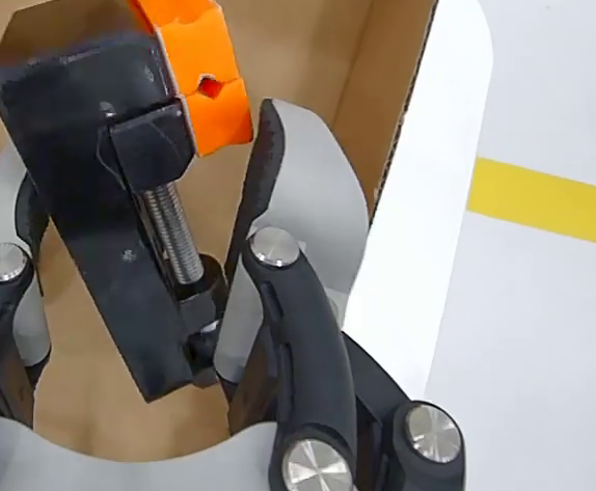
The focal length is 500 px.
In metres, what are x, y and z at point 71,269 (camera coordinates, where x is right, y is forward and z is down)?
(-0.098, 0.206, 0.015)

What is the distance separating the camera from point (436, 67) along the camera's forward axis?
24.9cm

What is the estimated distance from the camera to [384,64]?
196 mm

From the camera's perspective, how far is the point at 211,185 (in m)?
0.223

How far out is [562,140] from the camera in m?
0.933

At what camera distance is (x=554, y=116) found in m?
0.929

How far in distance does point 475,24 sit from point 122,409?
0.238 metres

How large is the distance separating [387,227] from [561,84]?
2.731 ft

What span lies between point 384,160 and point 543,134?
852mm

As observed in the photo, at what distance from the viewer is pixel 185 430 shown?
0.738 feet

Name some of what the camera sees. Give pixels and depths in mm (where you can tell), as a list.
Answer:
- orange cap (199, 49)
- cardboard box (412, 15): 183 mm

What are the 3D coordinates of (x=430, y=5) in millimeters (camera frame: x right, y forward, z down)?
(44, 171, -77)

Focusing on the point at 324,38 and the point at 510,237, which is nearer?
the point at 324,38

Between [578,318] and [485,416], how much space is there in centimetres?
21.7

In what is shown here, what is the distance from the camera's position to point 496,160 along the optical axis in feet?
2.986

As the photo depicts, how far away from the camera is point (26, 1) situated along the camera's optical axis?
189 mm
